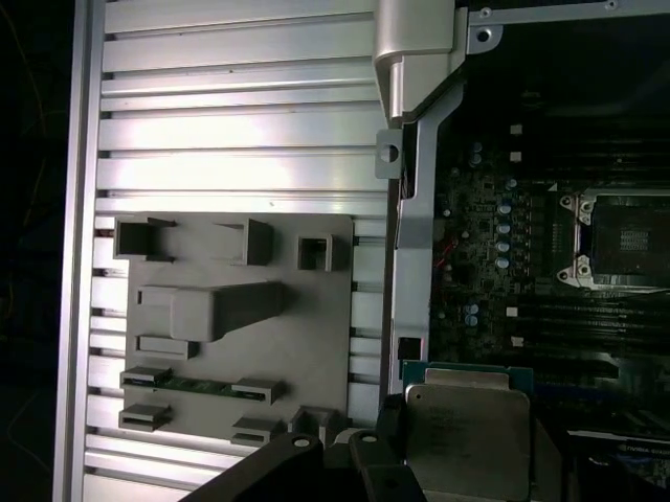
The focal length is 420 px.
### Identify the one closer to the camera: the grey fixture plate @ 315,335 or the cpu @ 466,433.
The cpu is nearer the lens.

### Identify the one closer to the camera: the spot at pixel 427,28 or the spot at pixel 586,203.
The spot at pixel 427,28 is nearer the lens.

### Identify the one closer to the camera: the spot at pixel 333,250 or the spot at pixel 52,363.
The spot at pixel 333,250 is nearer the lens.

